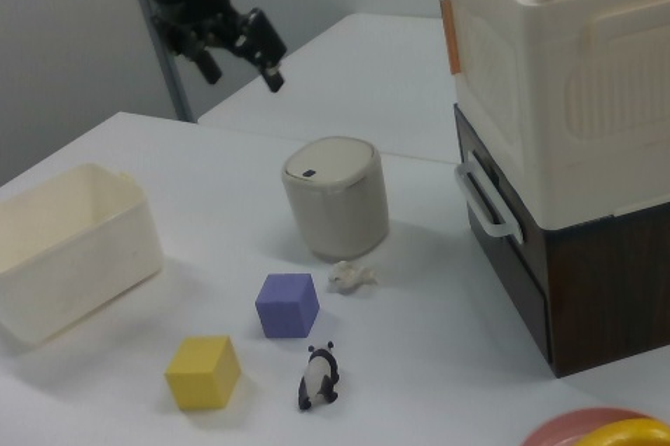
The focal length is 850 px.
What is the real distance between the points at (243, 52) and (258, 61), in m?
0.02
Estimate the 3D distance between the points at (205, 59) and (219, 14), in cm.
11.0
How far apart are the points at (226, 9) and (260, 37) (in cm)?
4.5
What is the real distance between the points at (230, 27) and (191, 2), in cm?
5.1
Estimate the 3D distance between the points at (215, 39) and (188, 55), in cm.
7.5
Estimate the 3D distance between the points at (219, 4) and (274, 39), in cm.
6.7
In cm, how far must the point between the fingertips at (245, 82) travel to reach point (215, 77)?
4.3
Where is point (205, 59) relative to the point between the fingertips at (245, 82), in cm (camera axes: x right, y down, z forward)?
-4.6, -2.5, -0.4
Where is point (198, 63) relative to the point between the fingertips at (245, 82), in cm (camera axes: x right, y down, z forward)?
-5.2, -1.9, -1.1
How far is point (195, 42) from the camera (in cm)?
93.2
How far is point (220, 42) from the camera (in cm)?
91.2
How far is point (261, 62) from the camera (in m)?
0.92
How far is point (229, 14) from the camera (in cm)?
89.3
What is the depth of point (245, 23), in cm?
87.8
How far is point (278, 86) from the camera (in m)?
0.95
